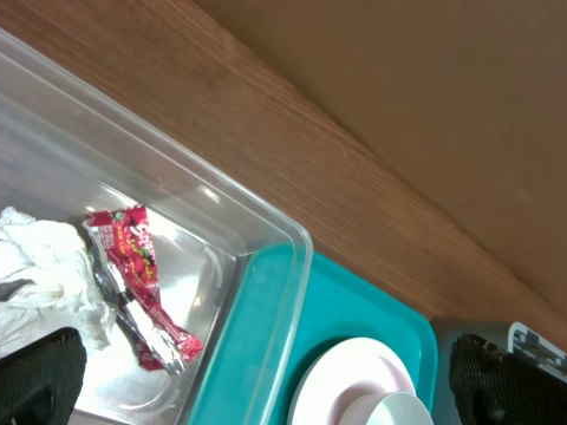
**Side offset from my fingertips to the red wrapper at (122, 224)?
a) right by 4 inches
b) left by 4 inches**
b

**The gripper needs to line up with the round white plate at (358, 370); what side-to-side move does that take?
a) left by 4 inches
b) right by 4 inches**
b

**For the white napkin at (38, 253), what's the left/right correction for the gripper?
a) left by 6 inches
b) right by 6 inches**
a

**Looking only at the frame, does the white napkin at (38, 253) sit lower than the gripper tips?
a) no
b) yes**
a

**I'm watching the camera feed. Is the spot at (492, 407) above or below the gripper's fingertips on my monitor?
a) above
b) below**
b

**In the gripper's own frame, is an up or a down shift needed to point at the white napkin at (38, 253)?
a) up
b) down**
b

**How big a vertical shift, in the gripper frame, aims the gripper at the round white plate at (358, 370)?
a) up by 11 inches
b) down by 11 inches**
b

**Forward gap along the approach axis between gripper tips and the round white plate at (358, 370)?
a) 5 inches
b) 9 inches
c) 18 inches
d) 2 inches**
b

